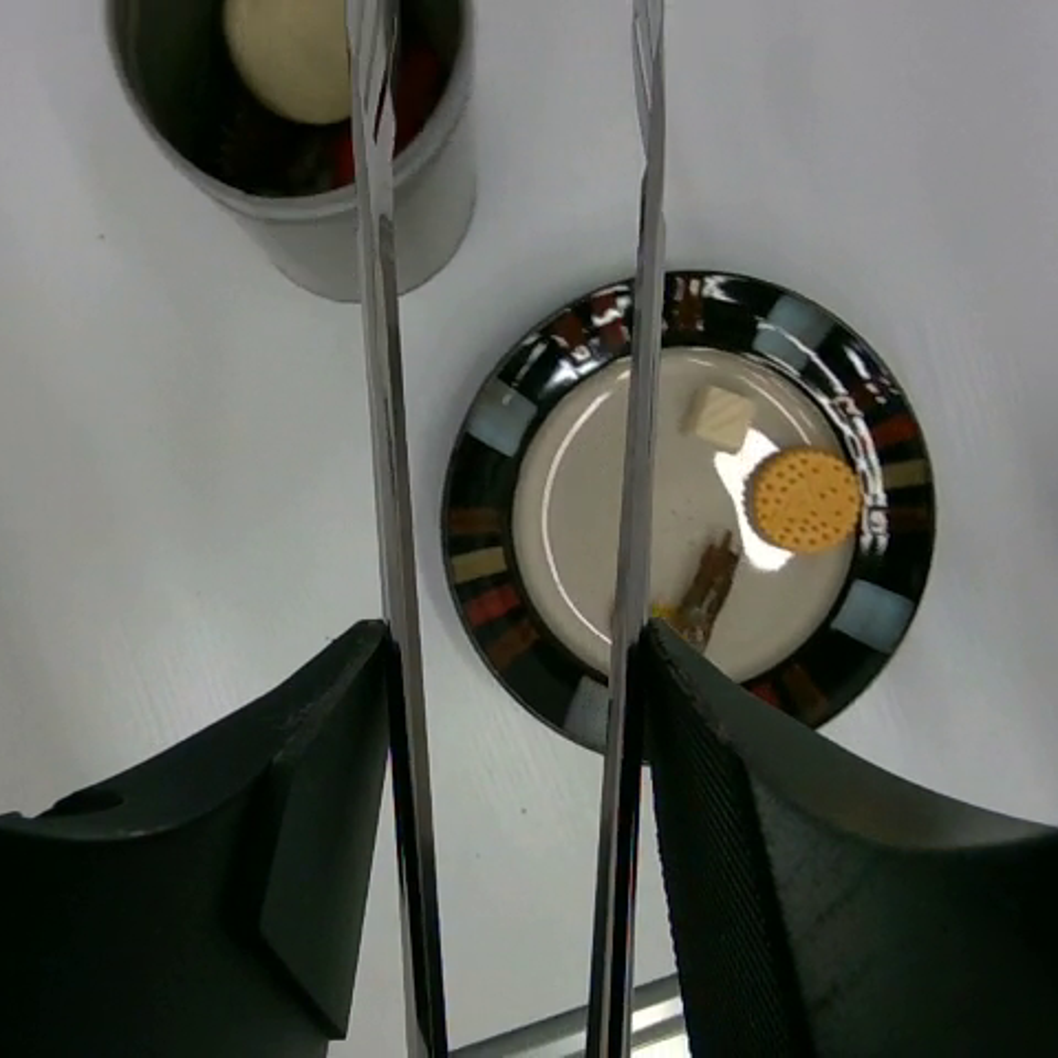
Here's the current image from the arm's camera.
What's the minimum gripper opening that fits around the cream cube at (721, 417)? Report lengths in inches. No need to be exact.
~1 in
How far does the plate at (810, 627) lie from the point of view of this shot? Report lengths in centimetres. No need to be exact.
~40 cm
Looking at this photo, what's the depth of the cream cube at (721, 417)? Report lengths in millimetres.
~386 mm
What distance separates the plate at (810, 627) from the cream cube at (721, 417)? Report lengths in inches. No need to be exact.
~4 in
